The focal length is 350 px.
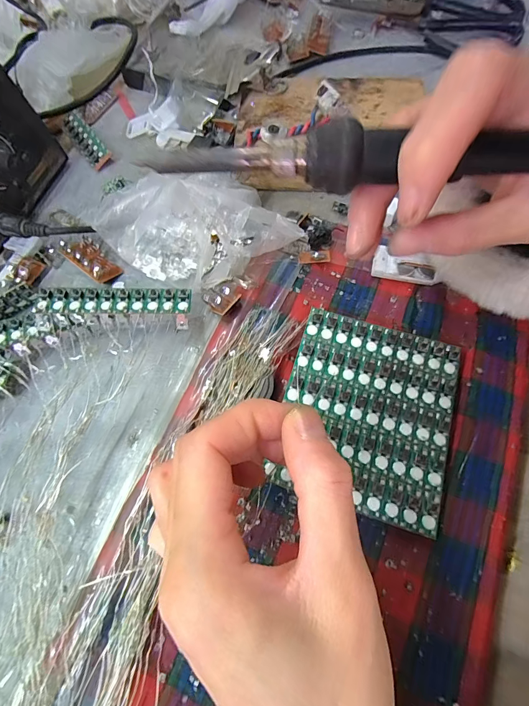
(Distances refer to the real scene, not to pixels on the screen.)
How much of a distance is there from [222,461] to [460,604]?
0.532 feet

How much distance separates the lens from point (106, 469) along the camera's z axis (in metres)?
0.21

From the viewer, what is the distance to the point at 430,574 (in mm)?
184

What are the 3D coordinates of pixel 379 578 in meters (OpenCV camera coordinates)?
(0.061, 0.120, 0.186)

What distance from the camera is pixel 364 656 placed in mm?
90

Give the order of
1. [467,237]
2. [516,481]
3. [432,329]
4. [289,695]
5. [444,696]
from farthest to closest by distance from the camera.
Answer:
1. [516,481]
2. [432,329]
3. [444,696]
4. [467,237]
5. [289,695]

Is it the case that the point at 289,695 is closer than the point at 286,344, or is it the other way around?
the point at 289,695

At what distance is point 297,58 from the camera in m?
0.35

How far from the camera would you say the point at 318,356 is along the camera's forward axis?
0.22 meters

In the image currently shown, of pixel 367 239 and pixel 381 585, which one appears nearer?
pixel 367 239

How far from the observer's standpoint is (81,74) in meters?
0.32

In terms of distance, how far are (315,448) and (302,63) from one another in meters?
0.40

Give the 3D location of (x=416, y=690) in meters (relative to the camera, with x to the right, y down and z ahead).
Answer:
(0.073, 0.161, 0.167)

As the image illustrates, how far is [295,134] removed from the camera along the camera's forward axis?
25.6cm

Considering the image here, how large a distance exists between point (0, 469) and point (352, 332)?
0.769 ft

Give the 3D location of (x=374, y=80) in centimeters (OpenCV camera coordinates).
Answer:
(8.7, -21.7, 27.8)

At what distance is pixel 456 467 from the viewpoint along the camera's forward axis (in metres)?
0.20

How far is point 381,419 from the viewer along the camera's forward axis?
20.2cm

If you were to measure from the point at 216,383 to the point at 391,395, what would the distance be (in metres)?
0.10

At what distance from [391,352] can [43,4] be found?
0.57m

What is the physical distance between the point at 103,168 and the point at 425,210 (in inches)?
11.70

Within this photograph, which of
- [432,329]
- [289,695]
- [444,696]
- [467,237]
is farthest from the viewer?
[432,329]

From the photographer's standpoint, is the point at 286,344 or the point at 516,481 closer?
the point at 286,344
